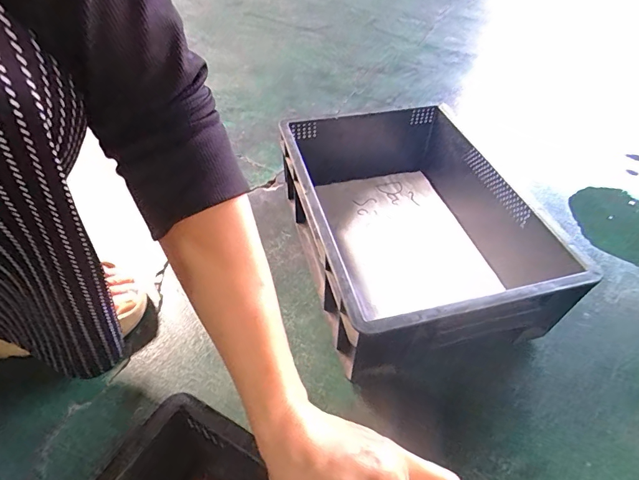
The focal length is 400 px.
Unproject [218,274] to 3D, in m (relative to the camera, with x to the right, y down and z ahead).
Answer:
(-0.062, 0.021, 0.243)

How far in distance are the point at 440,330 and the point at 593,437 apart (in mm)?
205

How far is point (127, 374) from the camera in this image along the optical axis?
42.1 cm

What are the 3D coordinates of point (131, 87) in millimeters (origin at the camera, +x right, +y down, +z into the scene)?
(-94, -76, 199)

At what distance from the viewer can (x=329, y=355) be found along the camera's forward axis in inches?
17.33

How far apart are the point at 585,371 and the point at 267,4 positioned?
1.354 m

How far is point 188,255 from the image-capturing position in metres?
0.246

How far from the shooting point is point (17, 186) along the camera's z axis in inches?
7.81

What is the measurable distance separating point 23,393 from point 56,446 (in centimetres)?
7.3

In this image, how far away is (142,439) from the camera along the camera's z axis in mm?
273

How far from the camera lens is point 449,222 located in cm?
58.1

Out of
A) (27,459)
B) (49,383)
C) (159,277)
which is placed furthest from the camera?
(159,277)

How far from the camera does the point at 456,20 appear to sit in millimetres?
1343

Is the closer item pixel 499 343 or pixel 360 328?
pixel 360 328

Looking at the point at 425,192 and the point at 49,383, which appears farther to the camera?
the point at 425,192

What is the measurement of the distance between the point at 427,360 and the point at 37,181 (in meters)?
0.382

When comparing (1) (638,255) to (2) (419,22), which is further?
(2) (419,22)

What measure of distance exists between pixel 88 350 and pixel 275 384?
0.599 feet

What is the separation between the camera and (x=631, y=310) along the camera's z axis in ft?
1.642

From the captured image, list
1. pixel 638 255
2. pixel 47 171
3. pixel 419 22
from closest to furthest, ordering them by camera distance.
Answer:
pixel 47 171, pixel 638 255, pixel 419 22

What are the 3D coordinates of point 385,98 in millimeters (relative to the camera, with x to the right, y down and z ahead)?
(142, -306, 858)

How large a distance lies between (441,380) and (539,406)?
0.101m

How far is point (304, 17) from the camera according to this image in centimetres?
120.9
